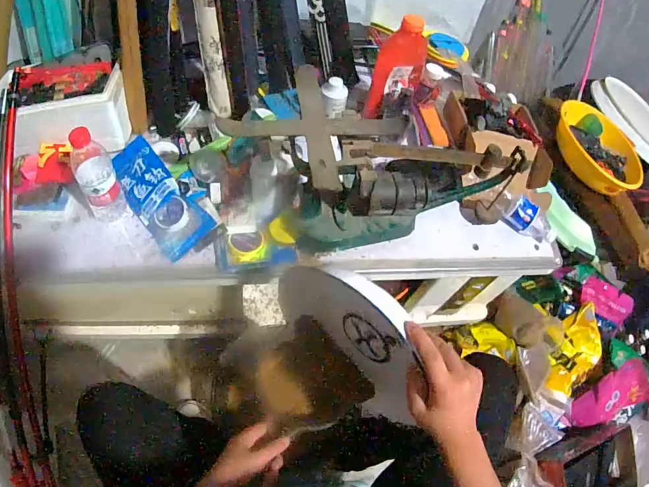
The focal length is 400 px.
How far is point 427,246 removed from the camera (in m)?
0.72

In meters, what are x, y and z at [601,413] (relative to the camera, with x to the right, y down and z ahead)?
(0.848, 0.464, 0.912)

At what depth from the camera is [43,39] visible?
0.72m

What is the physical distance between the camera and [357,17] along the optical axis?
94.8cm

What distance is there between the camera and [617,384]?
92.2cm

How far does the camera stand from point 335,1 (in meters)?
0.72

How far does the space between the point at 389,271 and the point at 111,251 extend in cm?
48.8

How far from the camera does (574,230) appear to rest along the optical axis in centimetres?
86.8

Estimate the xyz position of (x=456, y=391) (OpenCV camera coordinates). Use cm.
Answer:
(13.4, 14.2, 36.4)

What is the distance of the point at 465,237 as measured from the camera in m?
0.74

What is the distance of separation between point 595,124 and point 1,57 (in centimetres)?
156.6

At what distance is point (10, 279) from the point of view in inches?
21.44

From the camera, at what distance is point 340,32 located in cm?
75.7

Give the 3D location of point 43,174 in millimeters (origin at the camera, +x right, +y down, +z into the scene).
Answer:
(-521, -146, 618)
